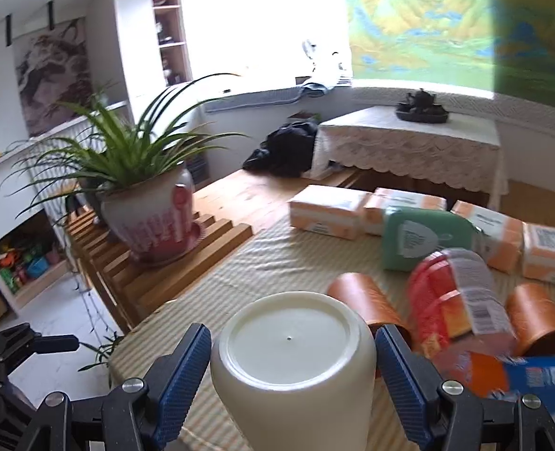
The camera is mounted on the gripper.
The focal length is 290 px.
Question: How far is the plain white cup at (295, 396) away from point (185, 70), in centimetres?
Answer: 276.0

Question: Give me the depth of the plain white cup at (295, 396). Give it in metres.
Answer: 0.082

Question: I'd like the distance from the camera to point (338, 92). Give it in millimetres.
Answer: 1643

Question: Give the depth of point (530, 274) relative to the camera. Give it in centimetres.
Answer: 25.9

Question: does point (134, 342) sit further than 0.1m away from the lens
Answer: Yes.

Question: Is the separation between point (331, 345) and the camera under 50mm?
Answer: No.

